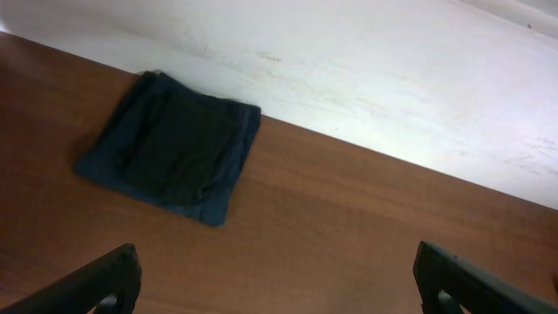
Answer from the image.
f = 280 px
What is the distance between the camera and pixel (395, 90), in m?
0.483 m
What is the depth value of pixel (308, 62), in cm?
46.7 cm
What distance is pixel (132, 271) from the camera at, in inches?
3.6 in
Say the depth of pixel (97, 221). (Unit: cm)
46.7 cm
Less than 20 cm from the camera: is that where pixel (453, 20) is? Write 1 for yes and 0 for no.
0
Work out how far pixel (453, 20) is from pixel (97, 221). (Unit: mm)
604 mm
